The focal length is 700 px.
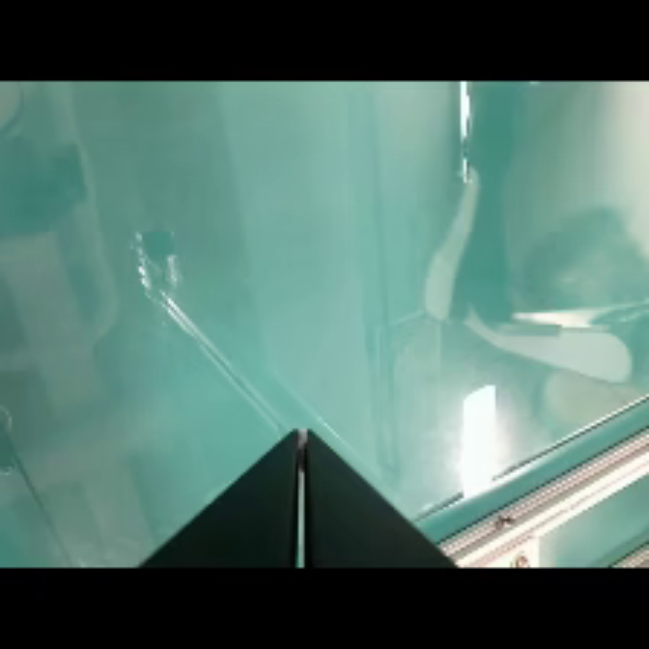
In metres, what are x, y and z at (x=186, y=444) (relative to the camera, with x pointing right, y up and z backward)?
(-0.055, -0.052, -0.330)

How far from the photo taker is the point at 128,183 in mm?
272

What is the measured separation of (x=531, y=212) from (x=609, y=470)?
0.734 feet

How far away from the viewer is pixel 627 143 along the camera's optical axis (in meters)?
0.38

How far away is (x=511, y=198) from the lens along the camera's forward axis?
362mm

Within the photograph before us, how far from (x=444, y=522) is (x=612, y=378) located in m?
0.15

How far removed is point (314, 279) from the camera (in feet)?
1.07

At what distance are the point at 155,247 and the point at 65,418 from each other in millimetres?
83

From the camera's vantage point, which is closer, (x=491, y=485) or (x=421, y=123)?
(x=421, y=123)

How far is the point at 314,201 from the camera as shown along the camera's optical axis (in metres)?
0.31

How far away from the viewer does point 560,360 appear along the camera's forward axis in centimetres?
43.1

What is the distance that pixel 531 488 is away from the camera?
0.47 meters

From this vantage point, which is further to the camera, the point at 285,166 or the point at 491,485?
the point at 491,485

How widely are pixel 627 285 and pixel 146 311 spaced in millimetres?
301

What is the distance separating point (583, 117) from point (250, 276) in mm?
199

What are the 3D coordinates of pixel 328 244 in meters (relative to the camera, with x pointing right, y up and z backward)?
(0.012, 0.042, -0.323)

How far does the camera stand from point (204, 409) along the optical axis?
327 millimetres

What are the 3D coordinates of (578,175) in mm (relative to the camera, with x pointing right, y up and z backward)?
(149, 87, -377)

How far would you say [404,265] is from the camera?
0.35 metres

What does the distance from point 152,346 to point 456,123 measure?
6.92 inches
